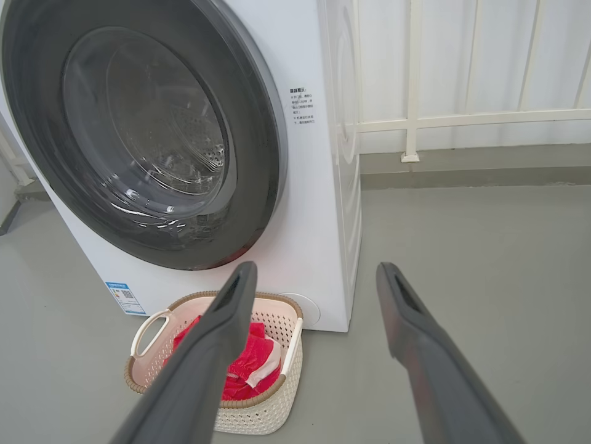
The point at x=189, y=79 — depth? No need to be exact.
About 47 centimetres.
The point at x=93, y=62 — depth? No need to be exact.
About 50 centimetres.
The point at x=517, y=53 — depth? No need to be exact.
About 110 centimetres.
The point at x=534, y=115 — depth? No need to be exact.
About 114 centimetres.
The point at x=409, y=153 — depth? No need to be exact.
About 131 centimetres.
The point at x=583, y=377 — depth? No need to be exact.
About 49 centimetres.
